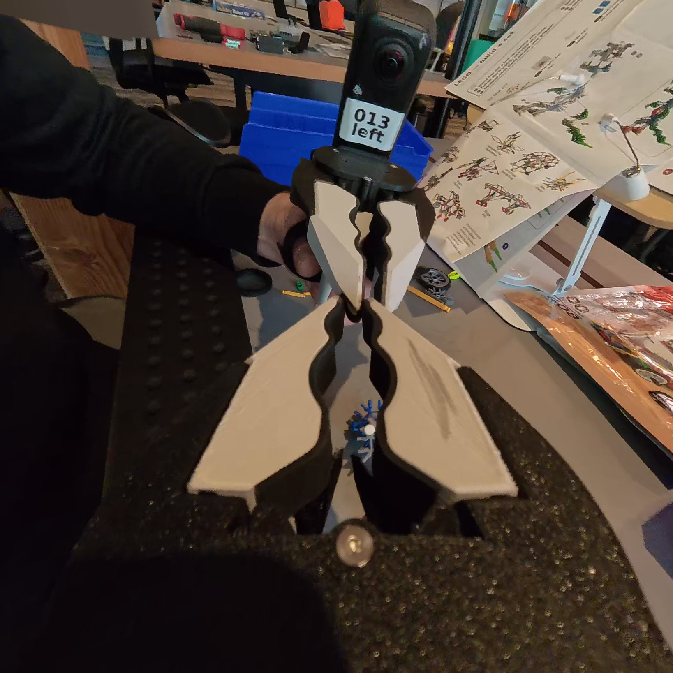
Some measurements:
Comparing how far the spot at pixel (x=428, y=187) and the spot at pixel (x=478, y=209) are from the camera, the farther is the spot at pixel (x=428, y=187).
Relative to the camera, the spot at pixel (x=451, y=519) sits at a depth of 2 inches.
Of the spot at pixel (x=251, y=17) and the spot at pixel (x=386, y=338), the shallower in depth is the spot at pixel (x=386, y=338).
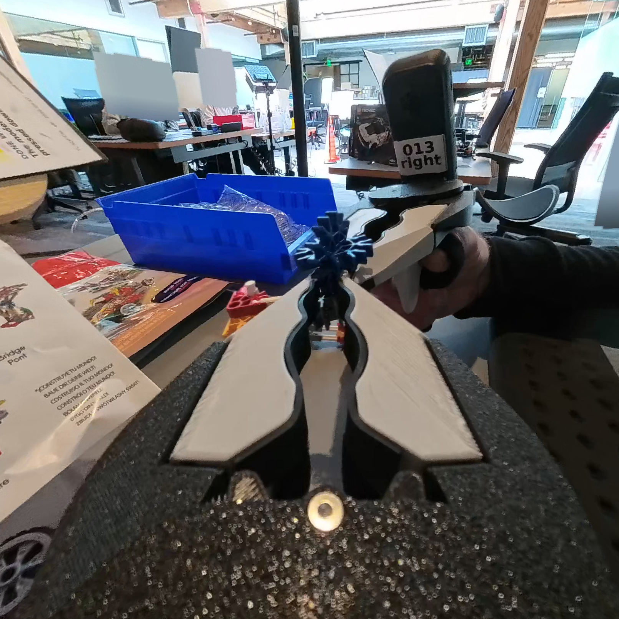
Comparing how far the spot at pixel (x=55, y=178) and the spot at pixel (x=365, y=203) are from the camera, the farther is the spot at pixel (x=55, y=178).
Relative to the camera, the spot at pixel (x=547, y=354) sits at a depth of 10 inches.
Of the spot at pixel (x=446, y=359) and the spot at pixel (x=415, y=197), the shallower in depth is the spot at pixel (x=446, y=359).
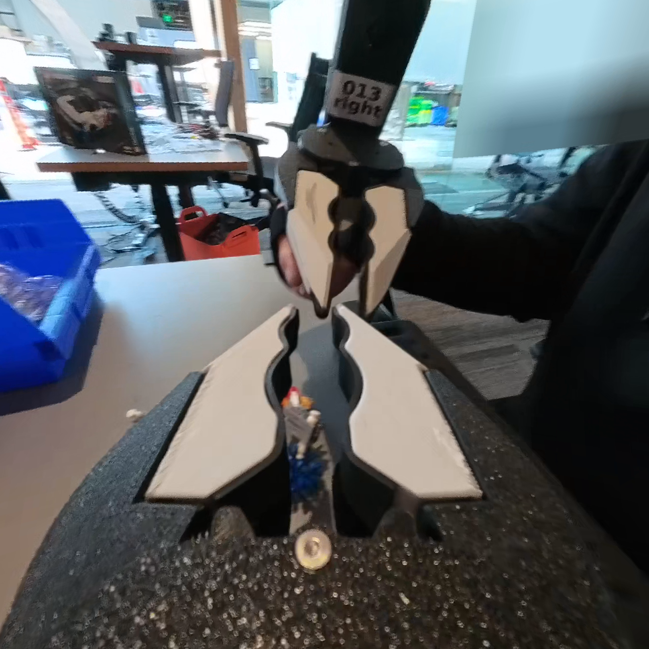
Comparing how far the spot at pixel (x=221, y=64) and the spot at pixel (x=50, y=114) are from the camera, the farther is the spot at pixel (x=221, y=64).
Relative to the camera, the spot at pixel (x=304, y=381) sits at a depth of 12 inches.
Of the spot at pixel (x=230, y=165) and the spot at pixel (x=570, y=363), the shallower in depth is the spot at pixel (x=570, y=363).
